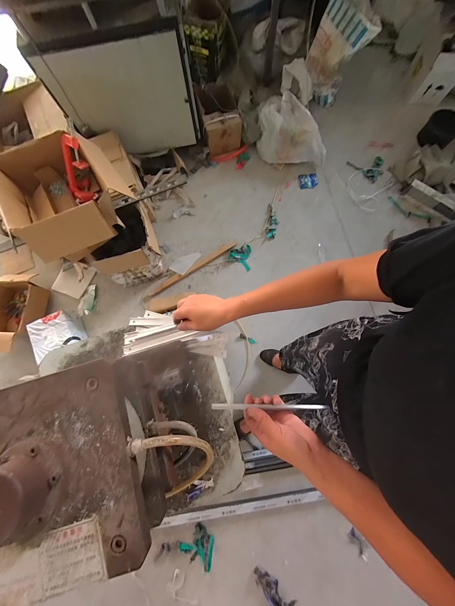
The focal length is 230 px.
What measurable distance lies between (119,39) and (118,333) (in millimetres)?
1384

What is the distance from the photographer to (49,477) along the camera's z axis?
0.789 ft

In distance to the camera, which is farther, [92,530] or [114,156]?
[114,156]

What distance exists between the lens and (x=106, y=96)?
1.35 m

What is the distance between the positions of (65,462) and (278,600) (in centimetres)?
163.8

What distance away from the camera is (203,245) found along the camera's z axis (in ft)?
5.50

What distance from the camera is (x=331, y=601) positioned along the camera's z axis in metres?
1.16

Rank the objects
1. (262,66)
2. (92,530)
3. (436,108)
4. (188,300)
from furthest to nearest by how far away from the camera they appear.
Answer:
(262,66) → (436,108) → (188,300) → (92,530)

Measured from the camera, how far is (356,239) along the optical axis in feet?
4.97

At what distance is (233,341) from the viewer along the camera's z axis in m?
1.41

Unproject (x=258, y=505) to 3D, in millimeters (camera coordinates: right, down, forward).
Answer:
(164, 1070, 1187)

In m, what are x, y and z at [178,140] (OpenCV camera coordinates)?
(-0.351, -1.163, 1.610)

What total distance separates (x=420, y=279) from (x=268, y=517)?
1.54 m

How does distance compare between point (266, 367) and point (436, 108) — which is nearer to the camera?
point (266, 367)

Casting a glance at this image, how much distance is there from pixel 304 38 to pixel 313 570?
3.26m

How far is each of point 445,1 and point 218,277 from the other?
2.37 m

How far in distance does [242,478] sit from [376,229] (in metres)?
1.65

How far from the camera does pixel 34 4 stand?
0.88m

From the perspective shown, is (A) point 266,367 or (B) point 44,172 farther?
(A) point 266,367

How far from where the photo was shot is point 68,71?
119.5cm

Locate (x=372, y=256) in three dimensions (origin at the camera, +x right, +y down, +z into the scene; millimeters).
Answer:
(209, -67, 324)

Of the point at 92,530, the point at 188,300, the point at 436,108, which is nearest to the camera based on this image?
the point at 92,530

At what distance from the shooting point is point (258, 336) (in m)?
1.42
